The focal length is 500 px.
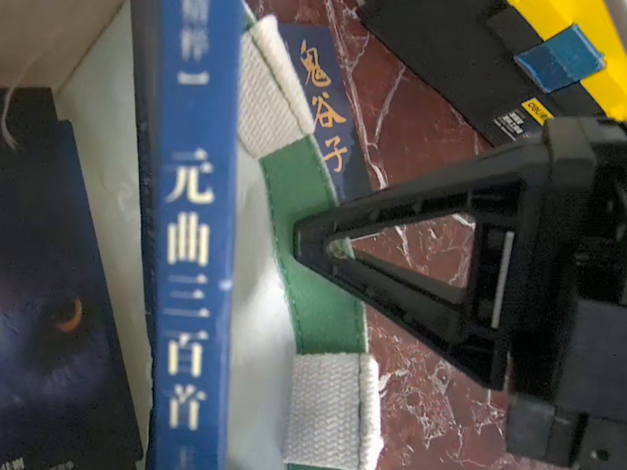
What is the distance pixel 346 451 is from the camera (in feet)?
0.555

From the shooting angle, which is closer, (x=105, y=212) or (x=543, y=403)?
(x=543, y=403)

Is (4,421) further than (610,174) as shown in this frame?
Yes

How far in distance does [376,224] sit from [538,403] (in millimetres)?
66

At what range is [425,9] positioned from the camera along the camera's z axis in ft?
1.939

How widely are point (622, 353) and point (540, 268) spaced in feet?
0.103

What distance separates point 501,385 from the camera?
16.8 cm

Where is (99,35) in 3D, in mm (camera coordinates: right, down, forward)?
(-93, -81, 205)

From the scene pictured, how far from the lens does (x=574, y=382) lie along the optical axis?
0.135 meters

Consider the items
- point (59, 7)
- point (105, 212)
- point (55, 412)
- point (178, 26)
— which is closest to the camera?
point (178, 26)

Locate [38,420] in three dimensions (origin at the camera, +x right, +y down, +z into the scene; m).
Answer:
(-0.122, 0.078, 0.195)

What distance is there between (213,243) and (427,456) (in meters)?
0.553

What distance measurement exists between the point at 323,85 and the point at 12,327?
408mm

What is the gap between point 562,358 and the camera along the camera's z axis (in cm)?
13.5

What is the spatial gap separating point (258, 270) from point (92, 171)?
0.345 feet

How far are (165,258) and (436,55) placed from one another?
2.081 ft

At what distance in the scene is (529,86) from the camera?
658 millimetres

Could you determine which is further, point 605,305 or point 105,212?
point 105,212

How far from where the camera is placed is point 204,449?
63mm

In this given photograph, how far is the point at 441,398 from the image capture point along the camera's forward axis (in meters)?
0.586

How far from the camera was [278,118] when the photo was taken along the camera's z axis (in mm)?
180

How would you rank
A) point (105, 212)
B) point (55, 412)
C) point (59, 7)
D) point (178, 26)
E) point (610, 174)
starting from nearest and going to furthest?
1. point (178, 26)
2. point (610, 174)
3. point (59, 7)
4. point (55, 412)
5. point (105, 212)

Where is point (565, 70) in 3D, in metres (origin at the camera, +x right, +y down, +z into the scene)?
(0.250, -0.158, 0.623)
